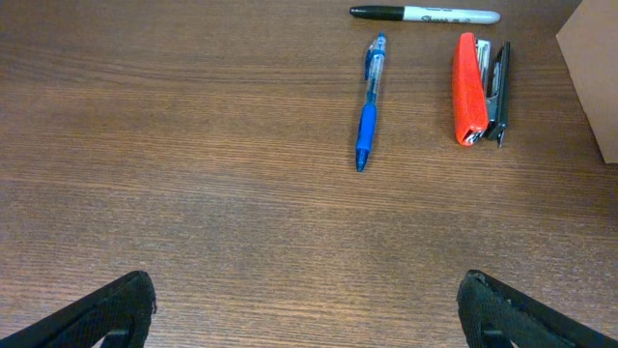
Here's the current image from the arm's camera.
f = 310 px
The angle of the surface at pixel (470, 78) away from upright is 80°.
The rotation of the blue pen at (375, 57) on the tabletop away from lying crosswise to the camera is 78°.
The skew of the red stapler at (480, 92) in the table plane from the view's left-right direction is 74°.
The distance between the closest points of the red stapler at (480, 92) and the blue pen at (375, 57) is 5.4 cm.
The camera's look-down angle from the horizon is 62°.
